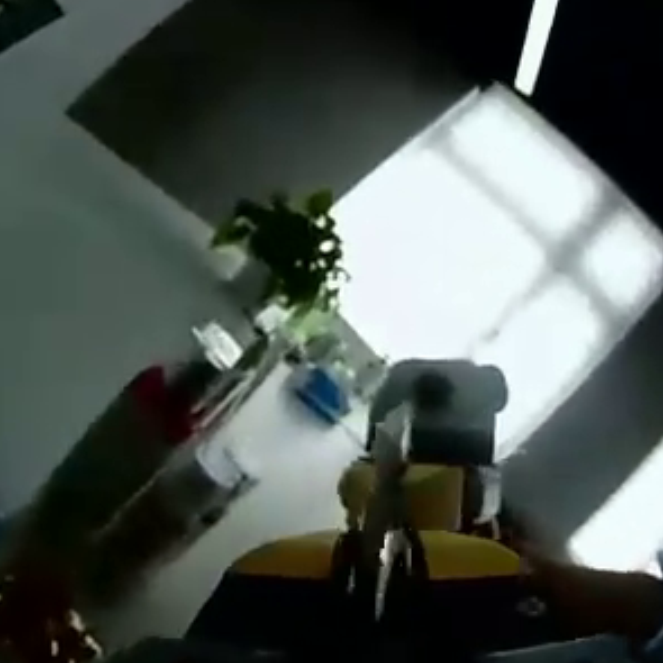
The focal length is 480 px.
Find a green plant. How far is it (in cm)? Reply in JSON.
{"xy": [293, 241], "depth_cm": 127.9}
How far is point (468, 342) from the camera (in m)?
2.58
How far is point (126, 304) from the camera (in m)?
0.57
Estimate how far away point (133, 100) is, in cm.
261.0
